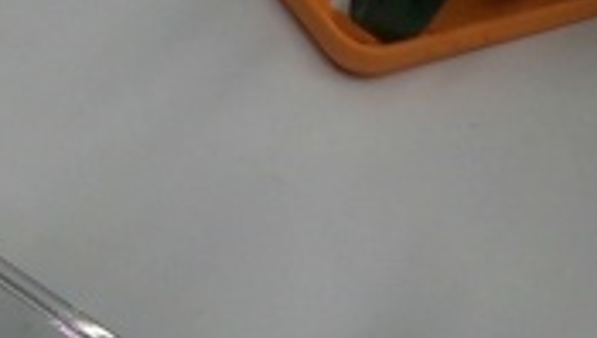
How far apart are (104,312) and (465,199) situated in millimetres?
115

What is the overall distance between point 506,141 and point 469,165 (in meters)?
0.020

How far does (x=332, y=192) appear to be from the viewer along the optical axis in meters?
0.229

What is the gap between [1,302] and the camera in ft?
0.620

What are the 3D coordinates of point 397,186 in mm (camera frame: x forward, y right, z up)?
(235, 31, -5)

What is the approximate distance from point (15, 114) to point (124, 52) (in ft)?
0.146

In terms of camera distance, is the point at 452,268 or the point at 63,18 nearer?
the point at 452,268

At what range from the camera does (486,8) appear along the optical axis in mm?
293

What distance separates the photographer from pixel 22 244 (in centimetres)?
20.1

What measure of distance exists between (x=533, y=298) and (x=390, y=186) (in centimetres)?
5.4

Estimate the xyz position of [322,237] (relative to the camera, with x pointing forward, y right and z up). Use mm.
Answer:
(217, 7, -20)

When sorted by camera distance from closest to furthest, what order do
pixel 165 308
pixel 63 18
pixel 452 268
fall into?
pixel 165 308, pixel 452 268, pixel 63 18

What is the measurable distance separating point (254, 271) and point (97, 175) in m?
0.056

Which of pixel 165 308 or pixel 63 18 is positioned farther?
pixel 63 18

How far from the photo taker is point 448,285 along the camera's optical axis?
21.4 cm

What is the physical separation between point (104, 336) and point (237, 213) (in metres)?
0.053

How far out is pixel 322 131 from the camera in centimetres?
24.5

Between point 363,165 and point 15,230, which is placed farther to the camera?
point 363,165

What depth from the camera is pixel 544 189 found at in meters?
0.243

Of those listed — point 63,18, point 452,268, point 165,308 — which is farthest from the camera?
point 63,18

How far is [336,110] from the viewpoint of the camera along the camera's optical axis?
0.252 meters

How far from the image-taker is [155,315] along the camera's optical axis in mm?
194

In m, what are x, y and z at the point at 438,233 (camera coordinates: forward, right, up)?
(0.225, 0.042, -0.019)
